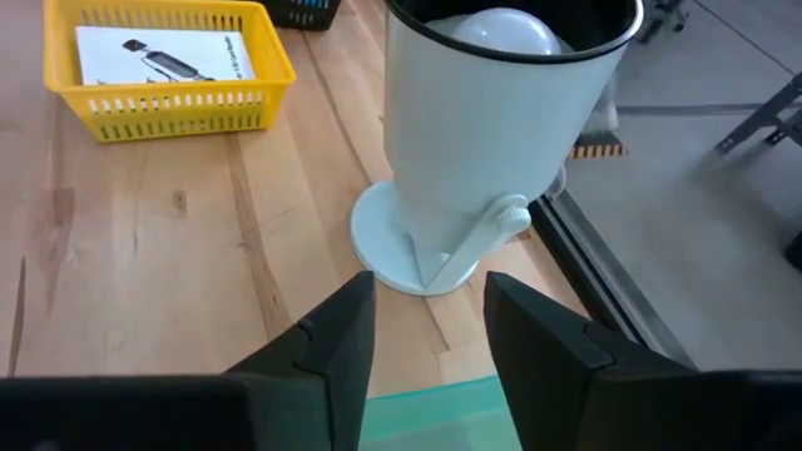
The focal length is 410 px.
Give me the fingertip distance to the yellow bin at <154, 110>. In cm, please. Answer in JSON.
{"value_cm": 26.8}
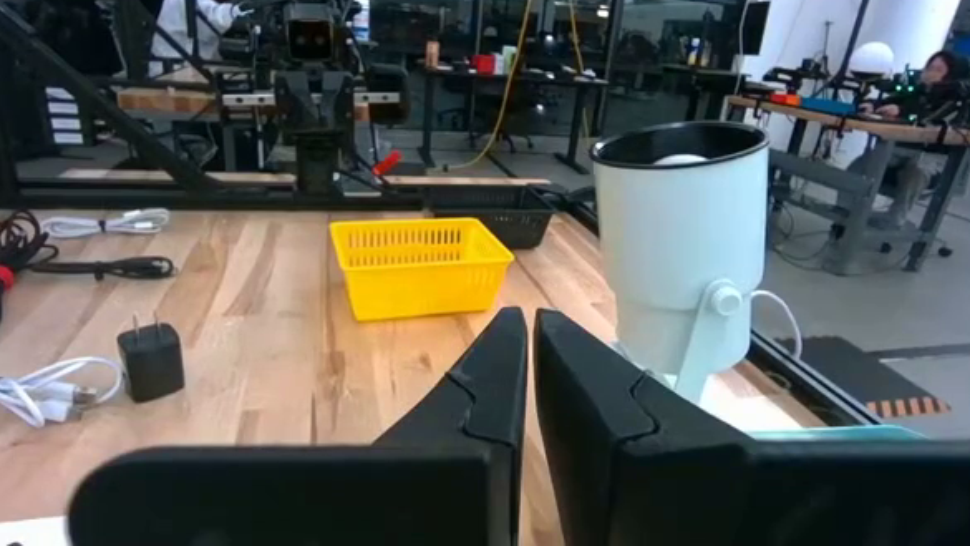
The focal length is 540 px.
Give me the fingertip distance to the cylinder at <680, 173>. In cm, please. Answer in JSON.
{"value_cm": 22.1}
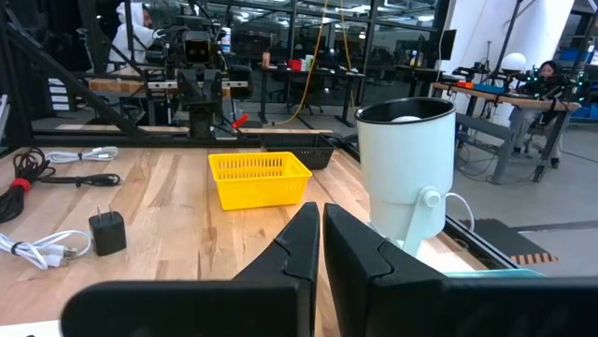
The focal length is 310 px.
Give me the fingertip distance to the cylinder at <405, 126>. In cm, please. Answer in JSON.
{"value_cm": 22.1}
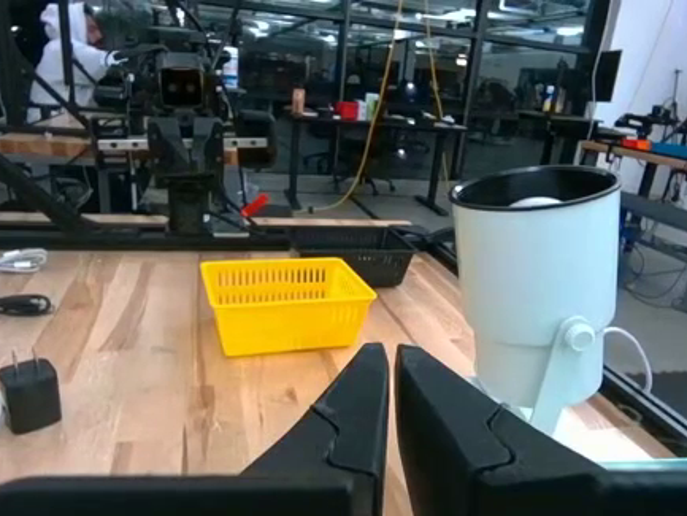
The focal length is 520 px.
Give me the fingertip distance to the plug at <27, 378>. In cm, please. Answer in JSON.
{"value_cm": 33.0}
